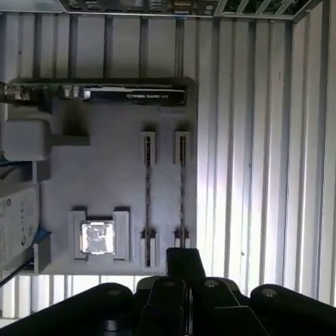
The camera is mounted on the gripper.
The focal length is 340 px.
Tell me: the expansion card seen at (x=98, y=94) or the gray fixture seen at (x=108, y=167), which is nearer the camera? The expansion card.
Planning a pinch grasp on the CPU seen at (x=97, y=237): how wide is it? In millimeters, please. 36mm.
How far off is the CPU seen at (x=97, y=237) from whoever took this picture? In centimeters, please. 35.9cm.
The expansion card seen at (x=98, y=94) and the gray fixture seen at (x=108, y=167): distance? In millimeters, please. 99mm.
